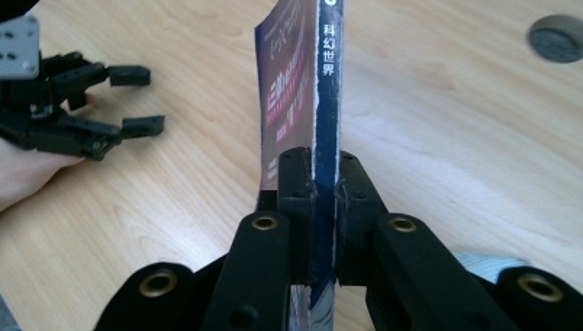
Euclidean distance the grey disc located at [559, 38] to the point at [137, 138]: 407 mm
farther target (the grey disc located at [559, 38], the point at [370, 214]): The grey disc located at [559, 38]
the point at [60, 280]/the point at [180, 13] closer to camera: The point at [60, 280]
